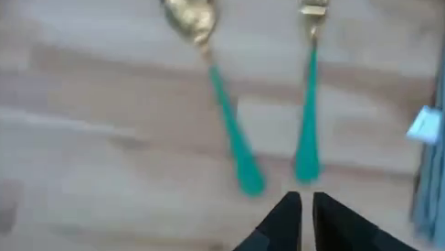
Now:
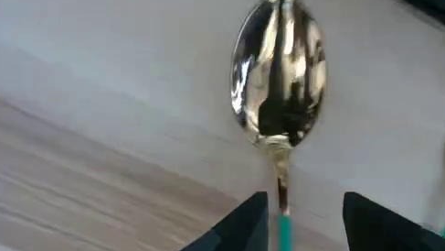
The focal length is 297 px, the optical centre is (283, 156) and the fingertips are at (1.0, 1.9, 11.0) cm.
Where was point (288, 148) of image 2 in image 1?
[207, 39]
